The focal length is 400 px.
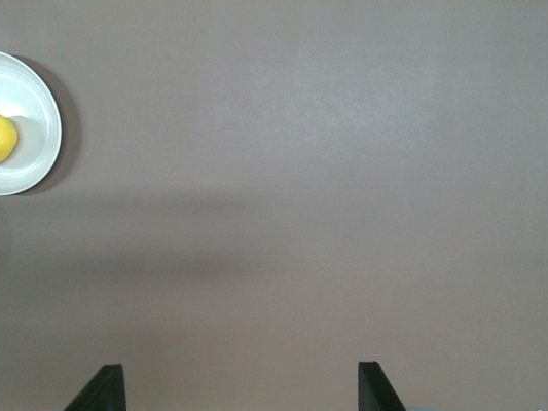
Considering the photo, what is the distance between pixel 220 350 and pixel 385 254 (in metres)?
0.299

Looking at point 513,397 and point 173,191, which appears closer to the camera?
point 173,191

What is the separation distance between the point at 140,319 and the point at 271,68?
1.400 ft

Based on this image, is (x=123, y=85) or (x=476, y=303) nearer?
(x=123, y=85)

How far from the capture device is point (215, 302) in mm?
610

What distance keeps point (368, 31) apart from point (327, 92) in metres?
0.099

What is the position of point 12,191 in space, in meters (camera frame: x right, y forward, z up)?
(-0.375, 0.562, 0.020)

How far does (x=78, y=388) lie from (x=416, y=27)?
75.4 centimetres

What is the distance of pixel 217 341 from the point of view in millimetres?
619

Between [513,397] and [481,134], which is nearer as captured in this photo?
[481,134]

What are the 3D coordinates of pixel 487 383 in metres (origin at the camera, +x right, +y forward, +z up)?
(0.348, 0.634, -0.291)

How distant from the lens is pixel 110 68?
1.849 ft

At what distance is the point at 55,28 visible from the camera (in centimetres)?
55.6

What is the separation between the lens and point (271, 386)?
630 millimetres

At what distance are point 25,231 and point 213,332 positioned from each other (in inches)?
12.80

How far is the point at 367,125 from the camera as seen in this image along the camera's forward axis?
0.579 m

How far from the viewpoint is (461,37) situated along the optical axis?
0.564 m

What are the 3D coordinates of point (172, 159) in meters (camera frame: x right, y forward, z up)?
(-0.149, 0.581, 0.066)

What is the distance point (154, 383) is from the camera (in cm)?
62.7

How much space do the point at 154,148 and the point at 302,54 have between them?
249 mm

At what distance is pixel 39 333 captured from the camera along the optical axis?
0.614m
